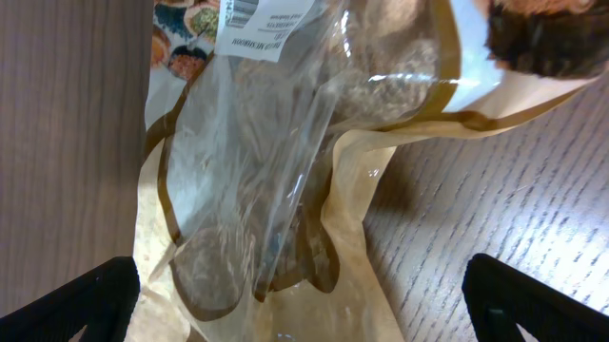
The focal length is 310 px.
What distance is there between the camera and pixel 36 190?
16.3 cm

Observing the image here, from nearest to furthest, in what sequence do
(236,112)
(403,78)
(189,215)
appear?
1. (403,78)
2. (236,112)
3. (189,215)

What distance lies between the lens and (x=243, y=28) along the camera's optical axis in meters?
0.109

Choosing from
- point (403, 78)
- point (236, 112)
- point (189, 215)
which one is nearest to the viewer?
point (403, 78)

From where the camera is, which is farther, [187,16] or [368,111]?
[187,16]

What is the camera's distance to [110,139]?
0.482 ft

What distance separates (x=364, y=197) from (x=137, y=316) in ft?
0.424

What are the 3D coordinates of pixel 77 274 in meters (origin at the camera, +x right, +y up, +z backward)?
(-0.125, -0.058, -0.170)

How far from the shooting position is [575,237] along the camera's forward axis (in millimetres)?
114

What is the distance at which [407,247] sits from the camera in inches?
5.03

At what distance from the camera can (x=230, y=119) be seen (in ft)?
0.378

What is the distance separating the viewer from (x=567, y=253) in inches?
4.54

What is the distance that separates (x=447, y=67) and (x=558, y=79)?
20mm

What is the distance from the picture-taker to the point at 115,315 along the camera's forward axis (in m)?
0.084

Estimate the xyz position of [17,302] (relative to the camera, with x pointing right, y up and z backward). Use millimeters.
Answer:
(-170, -80, -184)

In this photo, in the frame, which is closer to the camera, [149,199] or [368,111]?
[368,111]

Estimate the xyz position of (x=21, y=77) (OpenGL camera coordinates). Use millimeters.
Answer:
(-138, 45, -150)

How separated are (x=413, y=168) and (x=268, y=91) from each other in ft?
0.209

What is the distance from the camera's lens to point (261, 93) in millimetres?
101

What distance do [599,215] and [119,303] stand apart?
16.2cm

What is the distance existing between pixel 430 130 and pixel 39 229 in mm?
203

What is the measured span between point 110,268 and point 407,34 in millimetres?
95

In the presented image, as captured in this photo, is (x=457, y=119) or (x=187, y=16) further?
(x=187, y=16)
